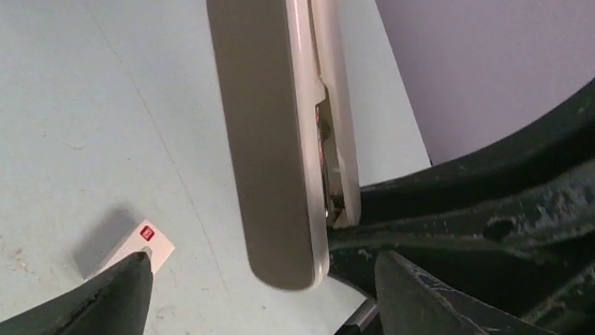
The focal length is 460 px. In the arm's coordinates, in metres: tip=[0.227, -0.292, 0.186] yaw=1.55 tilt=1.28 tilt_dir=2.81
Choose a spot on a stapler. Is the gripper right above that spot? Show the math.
Stapler: pixel (271, 6)
Going straight down, the gripper lands at: (242, 264)
Offset right in the picture ~ -0.030 m (as if seen from straight overhead; perspective puts the point's pixel right of the landing spot)
Offset up in the picture ~ 0.060 m
Picture right, in the arm's axes = (cos(yaw), sin(yaw)) = (cos(1.55), sin(1.55)) = (0.021, 1.000)
Picture up, in the arm's axes = (-sin(yaw), cos(yaw)) = (-1.000, 0.021)
Move = offset right * picture right + offset up * picture up = -0.030 * (0.021, 1.000) + 0.060 * (-1.000, 0.021) = (-0.061, -0.029) m
New position = tip + move = (0.227, -0.292) + (-0.061, -0.029) = (0.166, -0.321) m
Distance to move = sqrt((-0.061)**2 + (-0.029)**2) = 0.068 m
Lined up (within 0.02 m)? 0.068 >= 0.02, so no
